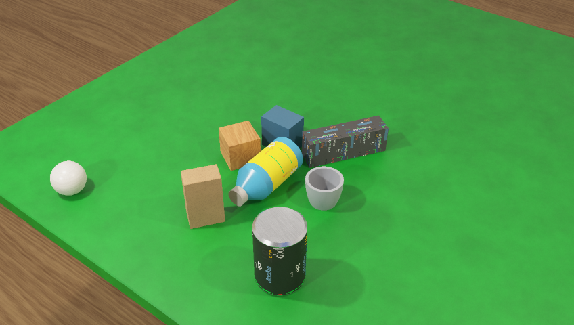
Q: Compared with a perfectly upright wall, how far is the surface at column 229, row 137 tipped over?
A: 89°.
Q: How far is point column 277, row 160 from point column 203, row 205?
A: 15 centimetres.
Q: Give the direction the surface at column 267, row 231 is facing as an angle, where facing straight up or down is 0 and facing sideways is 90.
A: 0°.
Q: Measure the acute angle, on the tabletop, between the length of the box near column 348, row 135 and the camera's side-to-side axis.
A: 19°.
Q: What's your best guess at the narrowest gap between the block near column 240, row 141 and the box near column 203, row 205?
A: 9 centimetres.
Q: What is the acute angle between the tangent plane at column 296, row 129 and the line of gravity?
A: 0°.
